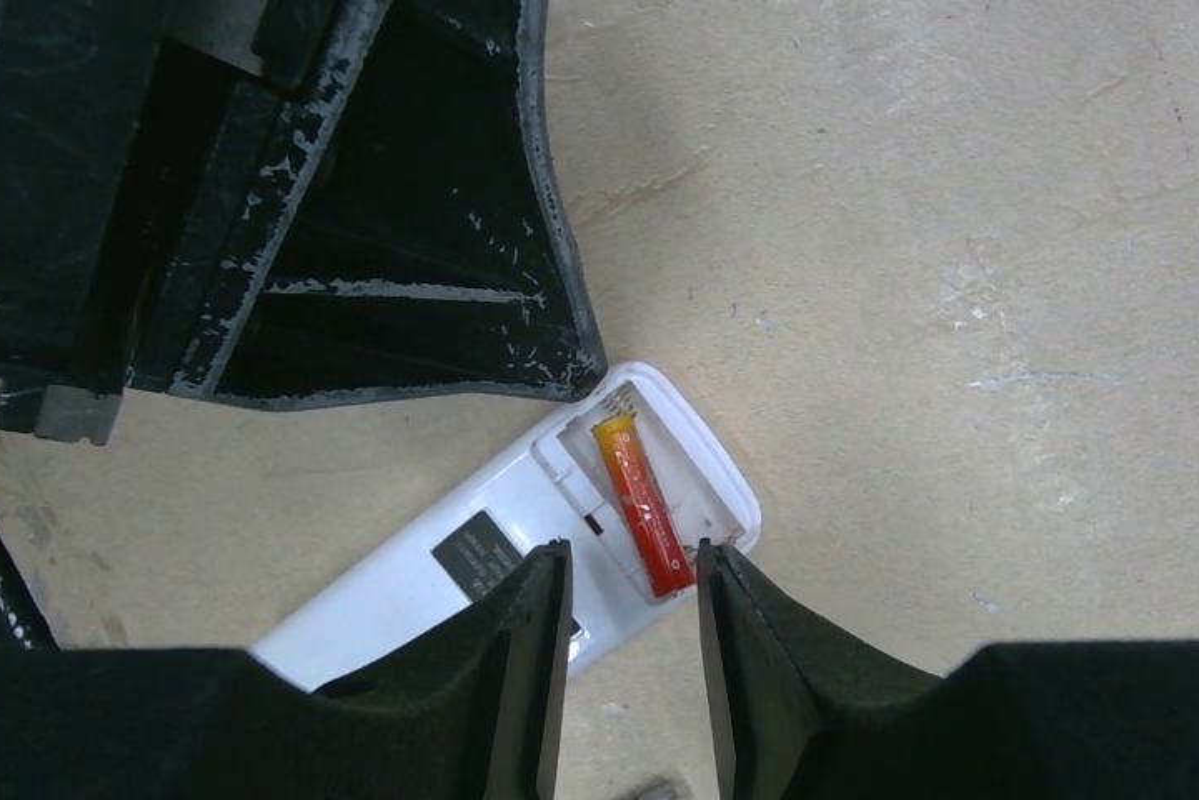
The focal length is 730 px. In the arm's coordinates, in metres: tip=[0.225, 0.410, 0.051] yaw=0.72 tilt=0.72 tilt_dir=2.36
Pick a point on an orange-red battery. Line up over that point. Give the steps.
Orange-red battery: at (618, 442)
Where the gripper would land: (641, 515)
Offset right in the picture ≈ -0.005 m
Offset up in the picture ≈ 0.017 m
Picture right, in the arm's axes = (cos(yaw), sin(yaw)) = (cos(0.72), sin(0.72)) = (0.752, 0.659)
Picture up, in the arm's axes = (-sin(yaw), cos(yaw)) = (-0.659, 0.752)
Move = offset right · picture right + offset up · picture up = -0.005 · (0.752, 0.659) + 0.017 · (-0.659, 0.752) = (-0.015, 0.009) m
Goal = tip + move = (0.225, 0.410) + (-0.015, 0.009) = (0.210, 0.419) m
Length of the move = √((-0.015)² + 0.009²) = 0.017 m
Lined up before the move (within 0.02 m)? 0.017 < 0.02, so yes
